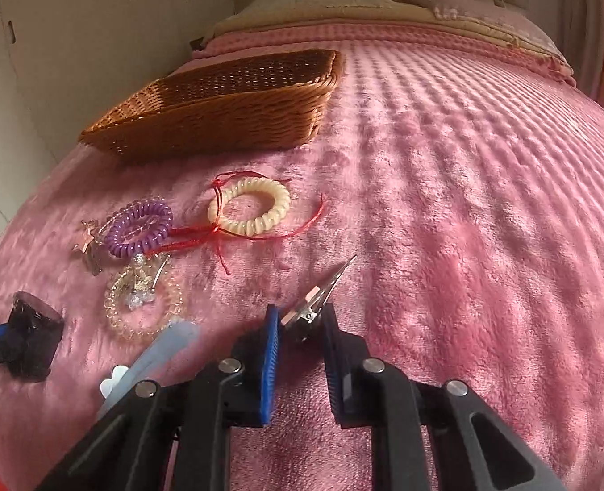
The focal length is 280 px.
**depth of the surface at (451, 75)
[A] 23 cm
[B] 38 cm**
B

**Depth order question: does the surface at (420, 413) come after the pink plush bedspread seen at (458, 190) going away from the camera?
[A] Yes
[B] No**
B

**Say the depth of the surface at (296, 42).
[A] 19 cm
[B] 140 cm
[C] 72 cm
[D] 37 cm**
C

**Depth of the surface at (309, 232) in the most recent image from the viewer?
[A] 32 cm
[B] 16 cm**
B

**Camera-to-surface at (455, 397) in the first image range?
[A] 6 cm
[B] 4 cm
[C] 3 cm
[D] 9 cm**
A

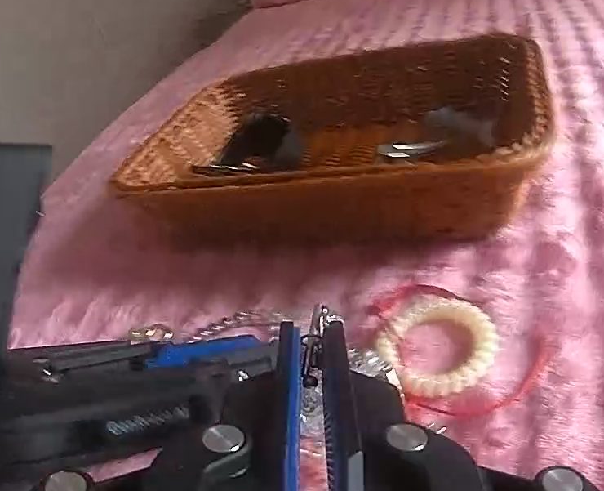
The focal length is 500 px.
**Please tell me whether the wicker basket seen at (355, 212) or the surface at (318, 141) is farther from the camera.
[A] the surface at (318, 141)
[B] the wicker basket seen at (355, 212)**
A

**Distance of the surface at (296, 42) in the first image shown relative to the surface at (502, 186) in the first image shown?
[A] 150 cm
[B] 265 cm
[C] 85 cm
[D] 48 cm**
C

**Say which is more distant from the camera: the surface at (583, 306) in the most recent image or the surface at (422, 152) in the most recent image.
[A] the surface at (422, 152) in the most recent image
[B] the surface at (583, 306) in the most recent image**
A

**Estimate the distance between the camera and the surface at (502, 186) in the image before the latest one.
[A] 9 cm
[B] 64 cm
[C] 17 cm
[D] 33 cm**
C

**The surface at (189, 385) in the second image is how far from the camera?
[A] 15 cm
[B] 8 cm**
A

